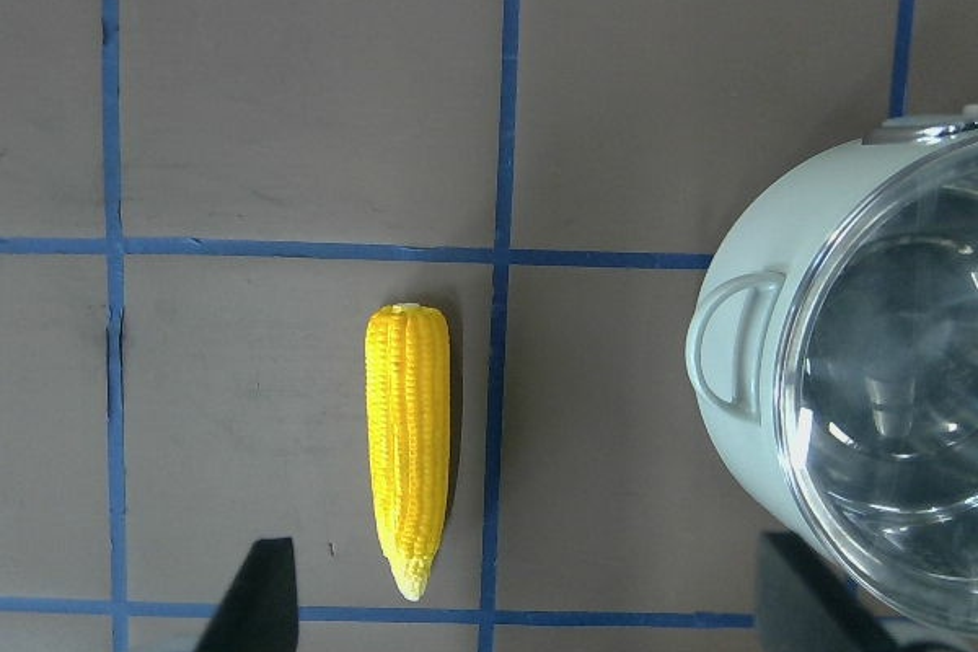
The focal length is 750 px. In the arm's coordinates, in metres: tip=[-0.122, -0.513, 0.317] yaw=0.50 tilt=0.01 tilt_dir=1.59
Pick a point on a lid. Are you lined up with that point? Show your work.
Lid: at (877, 348)
Spot straight below the gripper: (477, 325)
Gap right in the picture ≈ 0.230 m
Gap up in the picture ≈ -0.009 m
Picture right, in the arm's axes = (cos(yaw), sin(yaw)) = (cos(0.50), sin(0.50)) = (0.878, 0.479)
Picture up, in the arm's axes = (-sin(yaw), cos(yaw)) = (-0.479, 0.878)
Move = gap right × picture right + gap up × picture up = 0.230 × (0.878, 0.479) + (-0.009) × (-0.479, 0.878) = (0.206, 0.102) m
Goal = tip + move = (-0.122, -0.513) + (0.206, 0.102) = (0.084, -0.411) m
Distance to move = √(0.206² + 0.102²) = 0.230 m
Lined up (within 0.02 m)? 0.230 ≥ 0.02, so no
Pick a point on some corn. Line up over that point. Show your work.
Corn: at (408, 334)
Spot straight below the gripper: (477, 325)
Gap right in the picture ≈ -0.041 m
Gap up in the picture ≈ 0.002 m
Picture right, in the arm's axes = (cos(yaw), sin(yaw)) = (cos(0.50), sin(0.50)) = (0.878, 0.479)
Picture up, in the arm's axes = (-sin(yaw), cos(yaw)) = (-0.479, 0.878)
Move = gap right × picture right + gap up × picture up = -0.041 × (0.878, 0.479) + 0.002 × (-0.479, 0.878) = (-0.037, -0.018) m
Goal = tip + move = (-0.122, -0.513) + (-0.037, -0.018) = (-0.159, -0.531) m
Distance to move = √((-0.037)² + (-0.018)²) = 0.041 m
Already lined up (within 0.02 m)? 0.041 ≥ 0.02, so no
